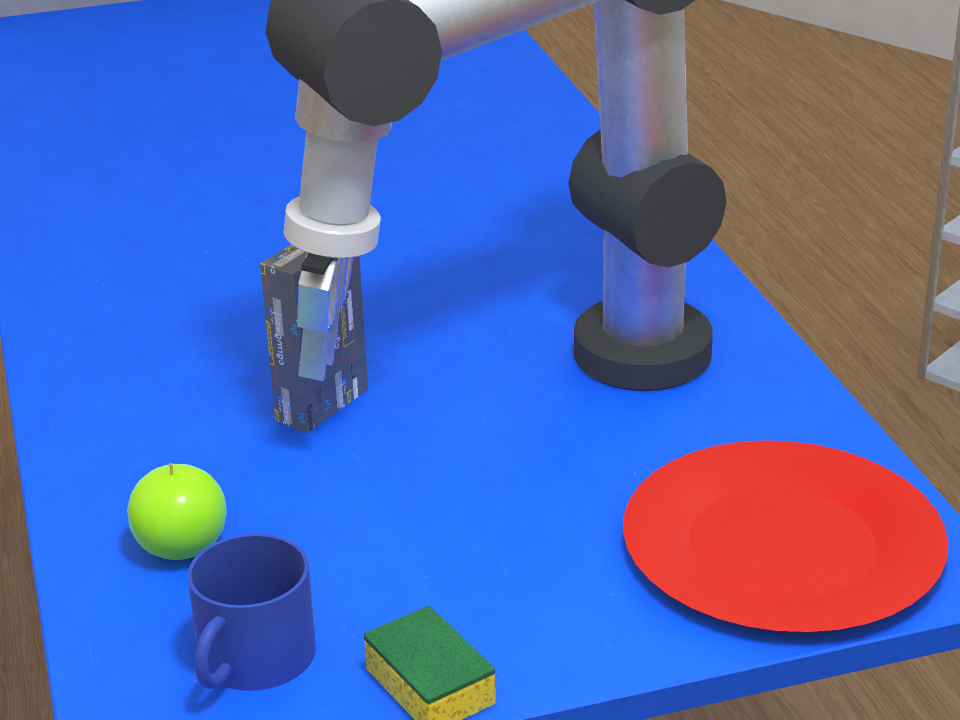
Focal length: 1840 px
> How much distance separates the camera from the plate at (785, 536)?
5.0ft
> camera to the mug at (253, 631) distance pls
4.5ft
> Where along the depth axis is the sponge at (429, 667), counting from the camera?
4.4ft
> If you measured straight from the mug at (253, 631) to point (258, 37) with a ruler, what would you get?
4.5ft
